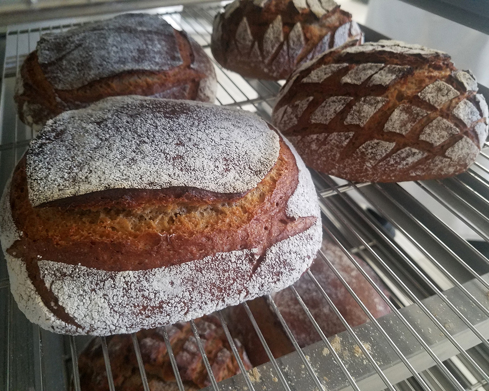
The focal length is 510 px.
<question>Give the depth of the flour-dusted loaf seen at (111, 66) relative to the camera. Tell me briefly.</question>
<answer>Somewhere near 574mm.</answer>
